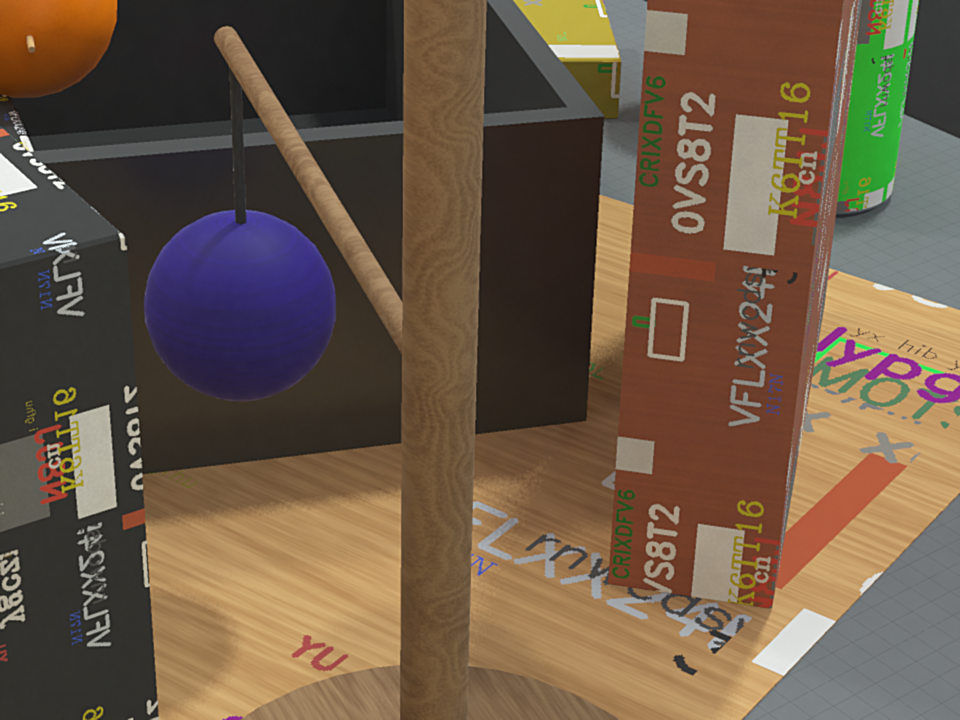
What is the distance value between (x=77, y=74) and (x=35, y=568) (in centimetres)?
40.1

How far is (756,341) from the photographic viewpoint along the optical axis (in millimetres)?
610

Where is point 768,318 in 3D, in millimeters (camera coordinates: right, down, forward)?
(85, -12, 606)

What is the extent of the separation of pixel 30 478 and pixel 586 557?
289 mm

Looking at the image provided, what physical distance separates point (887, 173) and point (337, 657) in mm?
393

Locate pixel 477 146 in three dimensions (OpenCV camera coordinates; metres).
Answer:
(-0.001, -0.046, 0.444)

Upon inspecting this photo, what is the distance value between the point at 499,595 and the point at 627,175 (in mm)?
328

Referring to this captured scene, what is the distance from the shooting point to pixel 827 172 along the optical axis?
62.1 cm

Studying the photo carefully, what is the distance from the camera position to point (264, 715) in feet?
1.917

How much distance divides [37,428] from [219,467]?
11.92 inches

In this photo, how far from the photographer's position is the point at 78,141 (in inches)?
37.35

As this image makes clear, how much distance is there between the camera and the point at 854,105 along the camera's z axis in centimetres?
87.5

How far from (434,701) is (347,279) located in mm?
218

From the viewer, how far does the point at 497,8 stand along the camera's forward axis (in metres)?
0.779

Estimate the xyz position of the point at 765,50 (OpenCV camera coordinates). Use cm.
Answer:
(7.8, -8.5, 56.6)

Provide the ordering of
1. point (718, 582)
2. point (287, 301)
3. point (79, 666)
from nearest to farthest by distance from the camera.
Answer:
1. point (79, 666)
2. point (287, 301)
3. point (718, 582)

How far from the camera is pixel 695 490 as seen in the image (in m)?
0.640

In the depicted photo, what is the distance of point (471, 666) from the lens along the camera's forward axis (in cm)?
60.6

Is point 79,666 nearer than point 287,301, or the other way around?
point 79,666

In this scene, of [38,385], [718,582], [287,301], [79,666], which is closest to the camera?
[38,385]

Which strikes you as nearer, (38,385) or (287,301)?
(38,385)

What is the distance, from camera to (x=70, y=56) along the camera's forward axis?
787 mm
